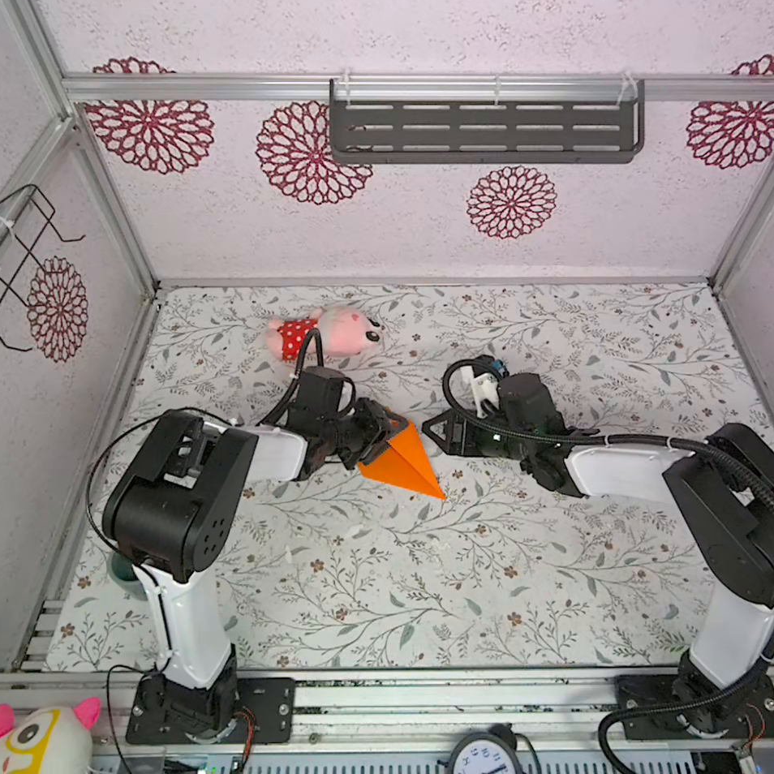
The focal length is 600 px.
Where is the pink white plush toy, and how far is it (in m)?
(45, 739), 0.671 m
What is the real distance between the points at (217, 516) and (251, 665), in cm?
38.8
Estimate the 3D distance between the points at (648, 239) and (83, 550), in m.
1.14
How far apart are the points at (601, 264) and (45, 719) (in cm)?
116.7
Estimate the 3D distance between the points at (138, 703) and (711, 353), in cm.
106.9
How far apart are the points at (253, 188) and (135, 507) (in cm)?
72.9
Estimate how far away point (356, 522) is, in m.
0.92
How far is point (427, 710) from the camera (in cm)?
76.6
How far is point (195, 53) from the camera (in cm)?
92.2
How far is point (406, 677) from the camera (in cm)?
78.4
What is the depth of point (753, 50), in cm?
92.5
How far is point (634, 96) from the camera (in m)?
0.94
